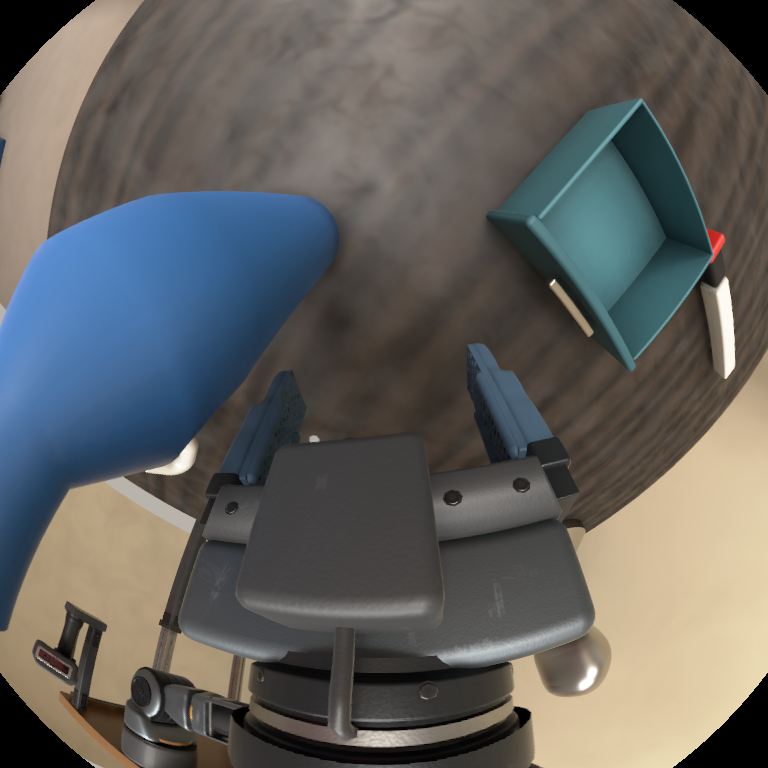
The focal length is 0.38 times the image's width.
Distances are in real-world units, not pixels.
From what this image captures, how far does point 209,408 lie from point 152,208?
0.04 meters

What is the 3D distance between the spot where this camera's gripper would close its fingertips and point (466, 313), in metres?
0.10

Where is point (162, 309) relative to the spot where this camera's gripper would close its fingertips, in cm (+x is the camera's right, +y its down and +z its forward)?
(-3.2, -0.8, -12.4)

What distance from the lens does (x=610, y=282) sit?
179 millimetres

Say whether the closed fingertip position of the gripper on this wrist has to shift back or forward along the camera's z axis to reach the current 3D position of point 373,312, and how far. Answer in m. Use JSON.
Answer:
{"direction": "forward", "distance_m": 0.050}

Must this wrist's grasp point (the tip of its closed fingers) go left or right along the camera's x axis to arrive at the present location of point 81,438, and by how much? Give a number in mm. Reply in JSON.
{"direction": "left", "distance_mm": 43}

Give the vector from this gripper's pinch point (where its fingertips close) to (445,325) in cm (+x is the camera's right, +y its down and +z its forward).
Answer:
(4.8, -4.1, 5.6)

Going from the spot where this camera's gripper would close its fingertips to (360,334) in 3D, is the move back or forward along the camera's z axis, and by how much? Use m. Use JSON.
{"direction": "forward", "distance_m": 0.060}

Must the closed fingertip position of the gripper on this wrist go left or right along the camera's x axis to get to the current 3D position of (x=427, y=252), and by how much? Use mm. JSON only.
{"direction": "right", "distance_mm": 31}

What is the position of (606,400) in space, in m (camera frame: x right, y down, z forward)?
(0.252, 0.019, 0.260)

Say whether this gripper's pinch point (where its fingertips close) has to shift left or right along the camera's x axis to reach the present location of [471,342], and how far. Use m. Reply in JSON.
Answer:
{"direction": "right", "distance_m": 0.071}

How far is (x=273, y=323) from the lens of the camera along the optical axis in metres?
0.08

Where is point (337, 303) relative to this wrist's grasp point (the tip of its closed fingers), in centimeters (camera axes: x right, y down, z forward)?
(-3.2, -5.6, 4.6)

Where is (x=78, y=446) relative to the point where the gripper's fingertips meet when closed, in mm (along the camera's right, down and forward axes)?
(-44, 12, -133)

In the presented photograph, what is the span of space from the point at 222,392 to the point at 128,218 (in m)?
0.04

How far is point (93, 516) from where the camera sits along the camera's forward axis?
152.9cm

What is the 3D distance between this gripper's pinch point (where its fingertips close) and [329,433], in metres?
0.14

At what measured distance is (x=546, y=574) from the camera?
0.141ft

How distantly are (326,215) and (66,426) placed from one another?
16.6cm

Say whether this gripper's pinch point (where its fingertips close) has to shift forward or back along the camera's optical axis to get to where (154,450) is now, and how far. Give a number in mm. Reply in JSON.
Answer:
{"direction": "back", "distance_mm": 118}
